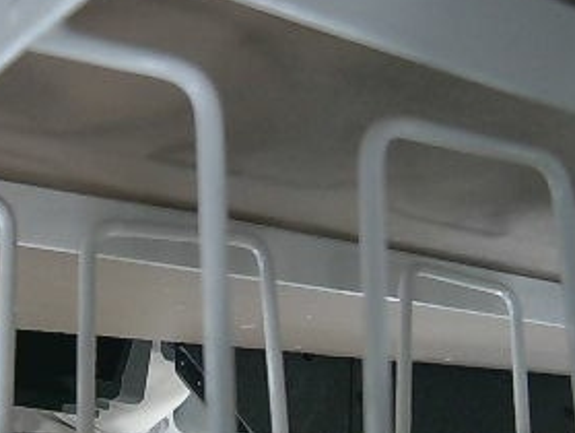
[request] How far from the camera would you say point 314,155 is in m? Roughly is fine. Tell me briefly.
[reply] It's about 0.19 m away.
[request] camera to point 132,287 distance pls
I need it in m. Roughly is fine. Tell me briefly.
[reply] Somewhere near 0.34 m.
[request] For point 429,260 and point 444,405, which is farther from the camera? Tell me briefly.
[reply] Farther: point 444,405
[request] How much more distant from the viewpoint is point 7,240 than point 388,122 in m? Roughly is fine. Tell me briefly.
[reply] Point 7,240 sits 0.03 m further back.
